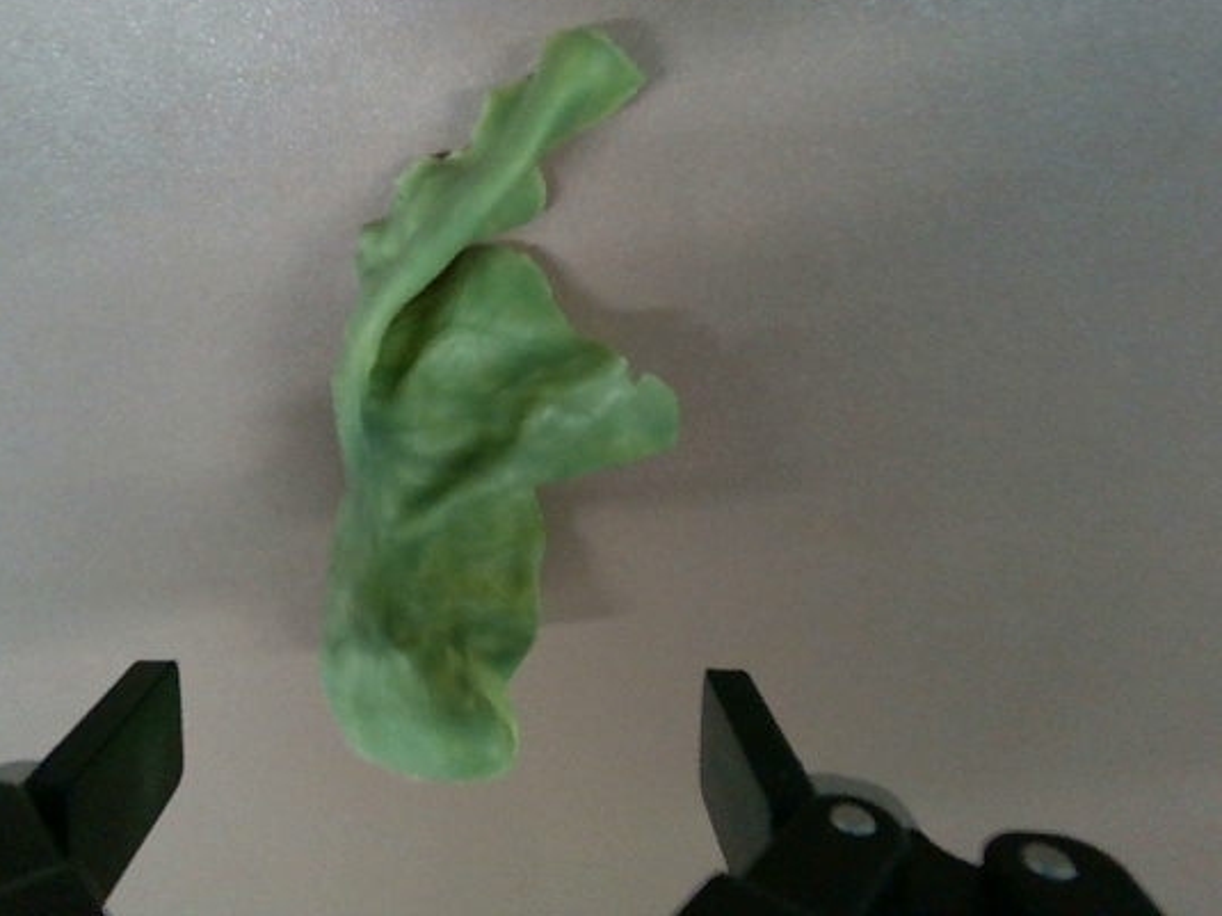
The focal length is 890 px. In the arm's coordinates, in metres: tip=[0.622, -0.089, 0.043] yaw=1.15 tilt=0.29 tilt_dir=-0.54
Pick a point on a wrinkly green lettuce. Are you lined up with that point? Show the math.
Wrinkly green lettuce: pixel (473, 400)
Where the gripper would land: (442, 710)
Error right in the image: about 0.006 m
Error up in the image: about 0.054 m
Image right, in the arm's axes = (cos(yaw), sin(yaw)) = (cos(1.15), sin(1.15)) = (0.408, 0.913)
Image up, in the arm's axes = (-sin(yaw), cos(yaw)) = (-0.913, 0.408)
Move = error right * image right + error up * image up = 0.006 * (0.408, 0.913) + 0.054 * (-0.913, 0.408) = (-0.047, 0.028) m
Target = tip + move = (0.622, -0.089) + (-0.047, 0.028) = (0.575, -0.061) m
Distance to move = sqrt((-0.047)^2 + 0.028^2) = 0.055 m
Lined up (within 0.02 m)? 0.055 >= 0.02, so no
